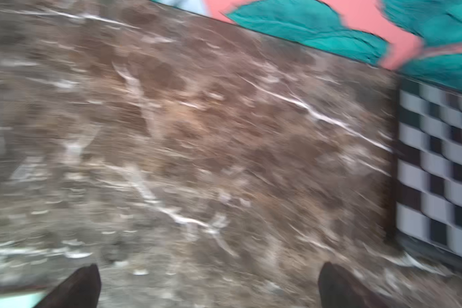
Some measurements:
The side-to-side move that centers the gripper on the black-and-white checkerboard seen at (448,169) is 0.351m right.
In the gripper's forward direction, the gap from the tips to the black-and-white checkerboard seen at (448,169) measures 0.221m.
